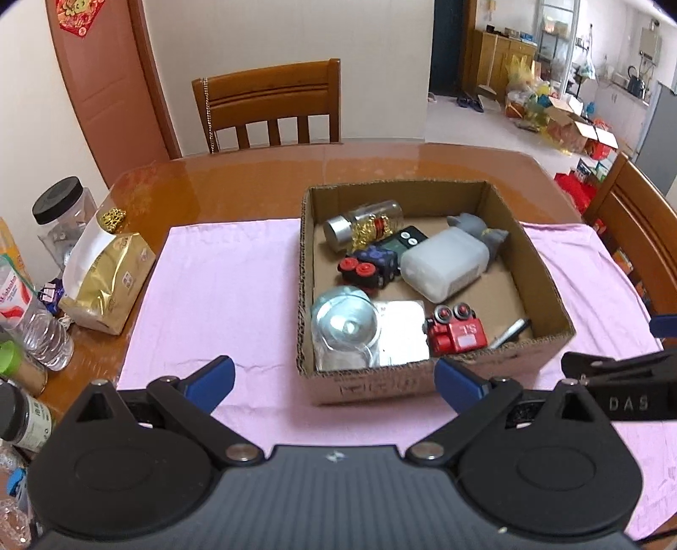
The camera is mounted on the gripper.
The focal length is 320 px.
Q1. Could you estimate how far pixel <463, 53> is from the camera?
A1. approx. 280.8 cm

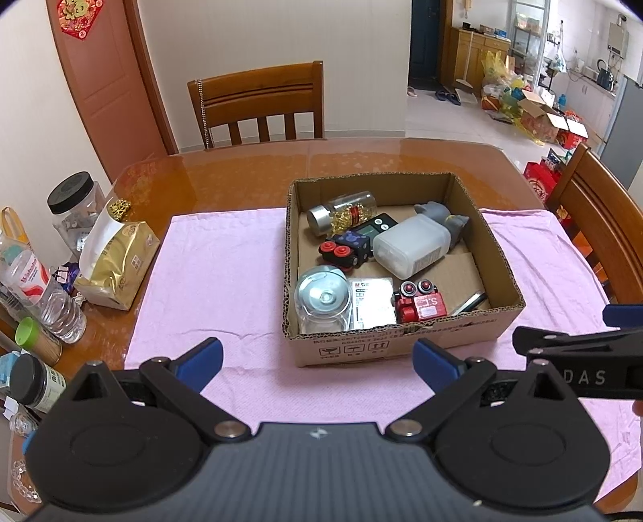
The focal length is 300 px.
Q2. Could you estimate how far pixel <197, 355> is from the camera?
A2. approx. 11.2 cm

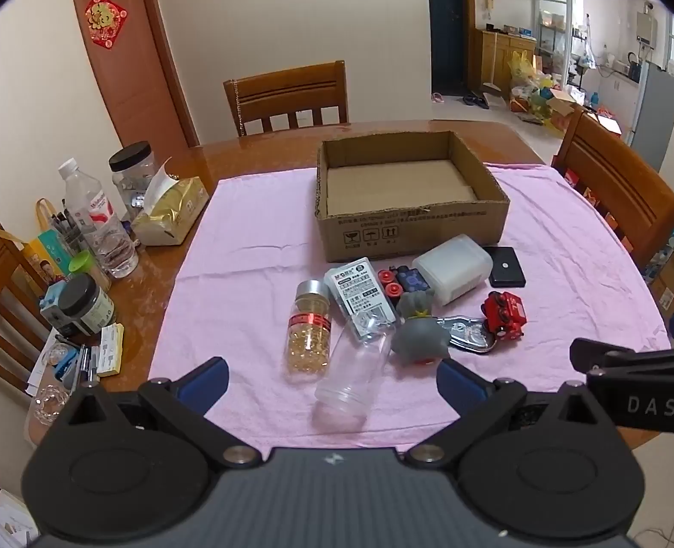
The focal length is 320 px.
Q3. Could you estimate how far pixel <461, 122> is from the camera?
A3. approx. 73.3 cm

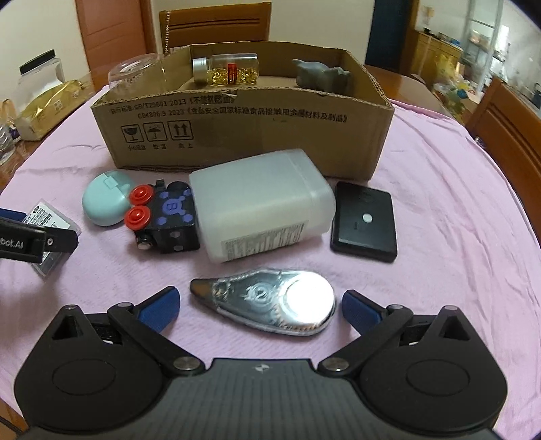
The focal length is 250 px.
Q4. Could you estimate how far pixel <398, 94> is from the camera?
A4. approx. 37.6 cm

